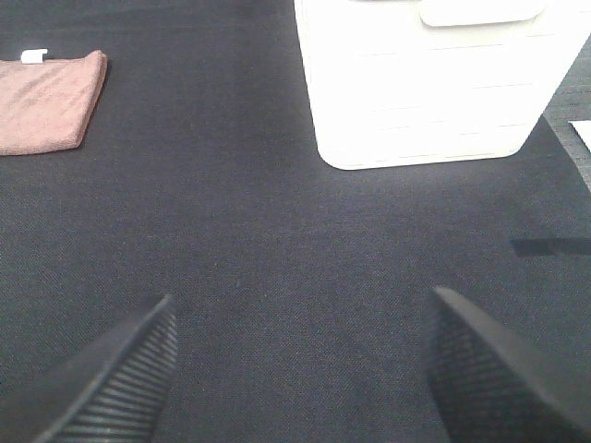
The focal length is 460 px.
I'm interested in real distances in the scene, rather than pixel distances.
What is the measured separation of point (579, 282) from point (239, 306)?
285mm

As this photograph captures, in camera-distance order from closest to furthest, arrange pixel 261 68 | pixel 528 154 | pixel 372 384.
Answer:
1. pixel 372 384
2. pixel 528 154
3. pixel 261 68

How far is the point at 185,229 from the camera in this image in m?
0.437

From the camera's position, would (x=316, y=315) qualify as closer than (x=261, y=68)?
Yes

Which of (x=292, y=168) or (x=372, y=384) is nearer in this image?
(x=372, y=384)

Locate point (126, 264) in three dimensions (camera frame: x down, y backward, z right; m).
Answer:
(0.052, -0.413, -0.151)

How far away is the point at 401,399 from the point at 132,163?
347 millimetres

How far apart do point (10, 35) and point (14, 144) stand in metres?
0.239

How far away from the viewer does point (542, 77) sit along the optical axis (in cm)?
38.8

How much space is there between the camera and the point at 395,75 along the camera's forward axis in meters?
0.376

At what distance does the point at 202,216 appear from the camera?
44.7cm

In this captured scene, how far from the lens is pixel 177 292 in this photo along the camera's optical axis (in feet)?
1.296

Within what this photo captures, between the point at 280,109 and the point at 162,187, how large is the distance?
0.169 m

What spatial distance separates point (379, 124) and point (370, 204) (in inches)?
3.12

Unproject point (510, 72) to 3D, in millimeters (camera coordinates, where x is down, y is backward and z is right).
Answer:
(-109, -381, 175)

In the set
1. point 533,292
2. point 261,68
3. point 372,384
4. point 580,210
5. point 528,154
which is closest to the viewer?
point 372,384

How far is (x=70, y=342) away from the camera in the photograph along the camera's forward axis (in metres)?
0.368

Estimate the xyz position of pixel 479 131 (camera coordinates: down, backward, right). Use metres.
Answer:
(-0.070, -0.439, 0.174)

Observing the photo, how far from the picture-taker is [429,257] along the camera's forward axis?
1.347ft

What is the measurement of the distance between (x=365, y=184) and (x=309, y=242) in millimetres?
91

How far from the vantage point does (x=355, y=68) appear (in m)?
0.369

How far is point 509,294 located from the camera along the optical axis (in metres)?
0.387
